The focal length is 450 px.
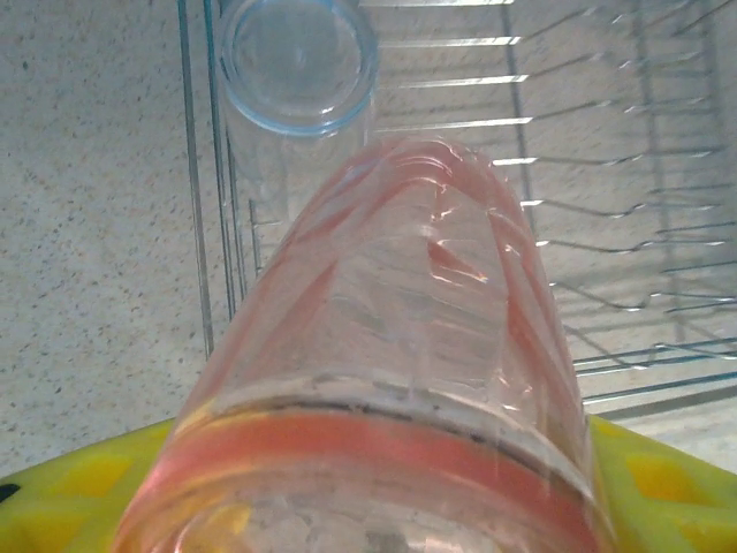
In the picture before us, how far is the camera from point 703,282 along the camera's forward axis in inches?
14.37

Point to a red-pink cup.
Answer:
[403, 346]

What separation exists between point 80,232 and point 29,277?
0.043 meters

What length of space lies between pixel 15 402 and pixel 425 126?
34.1 cm

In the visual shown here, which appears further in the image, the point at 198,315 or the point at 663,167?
the point at 663,167

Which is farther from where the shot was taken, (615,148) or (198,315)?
(615,148)

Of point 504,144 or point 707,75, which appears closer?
point 504,144

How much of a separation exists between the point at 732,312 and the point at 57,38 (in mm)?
556

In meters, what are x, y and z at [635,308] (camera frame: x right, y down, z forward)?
(0.213, 0.026, 0.355)

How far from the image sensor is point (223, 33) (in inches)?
6.29

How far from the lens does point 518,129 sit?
0.350 metres

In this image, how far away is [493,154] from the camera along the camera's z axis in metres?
0.346

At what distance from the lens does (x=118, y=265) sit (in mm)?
304

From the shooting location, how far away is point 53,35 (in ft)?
1.008

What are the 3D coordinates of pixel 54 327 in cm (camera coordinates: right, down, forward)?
(-20.9, 3.5, 29.6)

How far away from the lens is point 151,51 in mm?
316

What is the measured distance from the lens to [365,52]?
16.9cm

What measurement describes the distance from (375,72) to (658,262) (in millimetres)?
307
